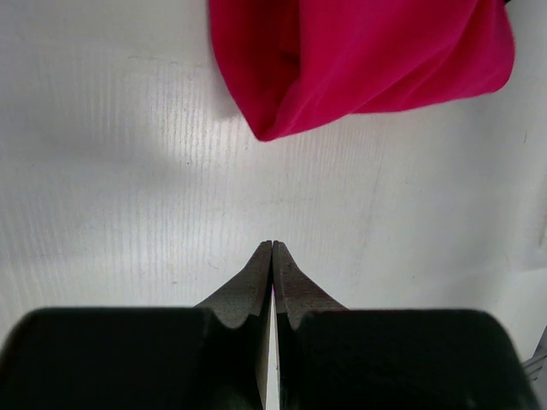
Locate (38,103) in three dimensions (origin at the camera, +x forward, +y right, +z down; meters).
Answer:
(0.165, -0.117, -0.053)

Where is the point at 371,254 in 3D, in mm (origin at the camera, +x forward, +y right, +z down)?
(313, 90, 42)

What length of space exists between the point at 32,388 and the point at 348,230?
27.3 cm

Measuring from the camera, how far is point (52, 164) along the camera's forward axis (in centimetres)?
17.6

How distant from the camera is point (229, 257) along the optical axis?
0.244m

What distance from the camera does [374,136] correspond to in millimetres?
269

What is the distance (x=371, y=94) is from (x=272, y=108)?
63 mm

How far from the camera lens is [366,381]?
0.097ft

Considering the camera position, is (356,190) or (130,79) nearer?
(130,79)

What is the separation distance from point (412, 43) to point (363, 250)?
0.571 ft

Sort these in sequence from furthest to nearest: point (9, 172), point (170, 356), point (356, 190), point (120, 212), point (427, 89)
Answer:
point (356, 190)
point (427, 89)
point (120, 212)
point (9, 172)
point (170, 356)

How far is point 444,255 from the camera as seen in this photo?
1.211ft

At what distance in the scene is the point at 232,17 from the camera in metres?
0.185

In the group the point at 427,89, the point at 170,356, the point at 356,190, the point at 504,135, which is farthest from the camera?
the point at 504,135

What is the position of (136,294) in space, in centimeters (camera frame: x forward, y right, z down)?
(22.2, -9.2, 5.6)

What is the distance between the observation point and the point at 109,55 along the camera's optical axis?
6.74 inches

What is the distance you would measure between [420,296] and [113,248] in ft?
1.052

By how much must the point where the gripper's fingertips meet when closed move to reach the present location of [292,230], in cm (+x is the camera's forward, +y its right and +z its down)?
(11.3, 1.5, -0.2)

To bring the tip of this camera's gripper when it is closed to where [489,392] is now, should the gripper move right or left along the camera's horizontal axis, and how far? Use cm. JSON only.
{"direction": "right", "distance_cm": 2.0}

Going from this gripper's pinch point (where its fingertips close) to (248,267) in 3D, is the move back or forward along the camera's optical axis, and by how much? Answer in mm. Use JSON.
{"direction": "back", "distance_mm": 39}

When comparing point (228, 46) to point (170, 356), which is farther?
point (228, 46)

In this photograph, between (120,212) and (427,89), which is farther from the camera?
(427,89)

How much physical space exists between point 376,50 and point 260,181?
0.358 feet

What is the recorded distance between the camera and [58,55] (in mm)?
162

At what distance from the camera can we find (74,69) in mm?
167

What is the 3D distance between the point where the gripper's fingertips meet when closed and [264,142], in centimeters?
8.4

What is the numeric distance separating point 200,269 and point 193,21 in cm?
15.6
